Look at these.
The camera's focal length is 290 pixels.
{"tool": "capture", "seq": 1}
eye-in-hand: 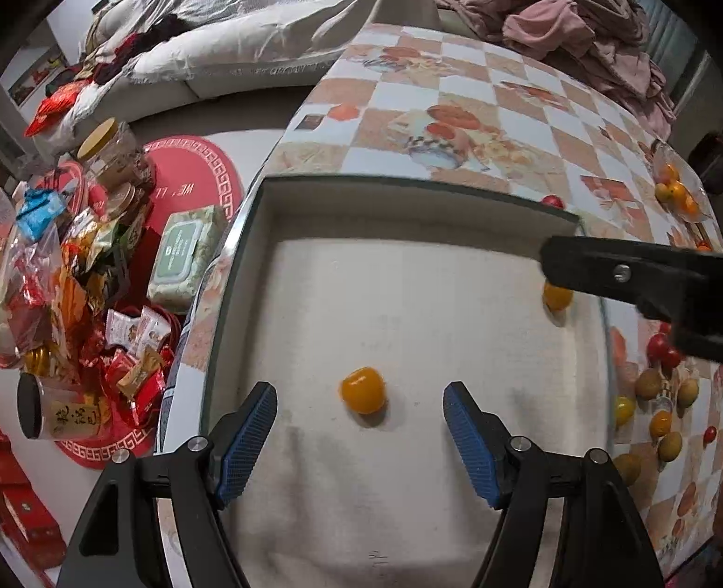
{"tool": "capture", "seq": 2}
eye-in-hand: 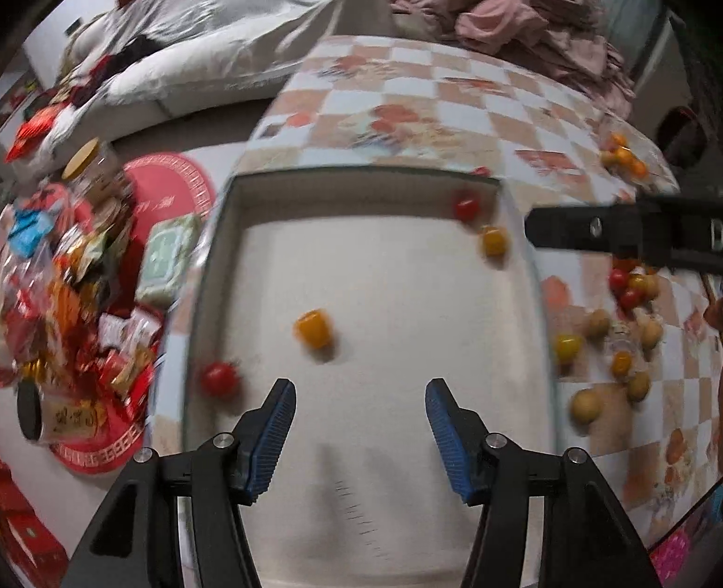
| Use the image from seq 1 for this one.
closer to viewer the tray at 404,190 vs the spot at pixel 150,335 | the tray at 404,190 |
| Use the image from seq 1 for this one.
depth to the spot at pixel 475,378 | 142 millimetres |
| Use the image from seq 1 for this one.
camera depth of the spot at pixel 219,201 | 436 millimetres |
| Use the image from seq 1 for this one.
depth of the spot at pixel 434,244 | 173 millimetres |
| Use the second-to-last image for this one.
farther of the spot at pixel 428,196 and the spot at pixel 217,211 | the spot at pixel 217,211 |
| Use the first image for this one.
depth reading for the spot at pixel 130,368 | 286 millimetres |
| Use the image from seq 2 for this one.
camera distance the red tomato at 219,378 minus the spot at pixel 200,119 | -956 millimetres |
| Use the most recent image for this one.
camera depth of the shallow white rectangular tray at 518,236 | 177 millimetres |
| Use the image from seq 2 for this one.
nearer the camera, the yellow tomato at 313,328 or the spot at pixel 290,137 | the yellow tomato at 313,328 |
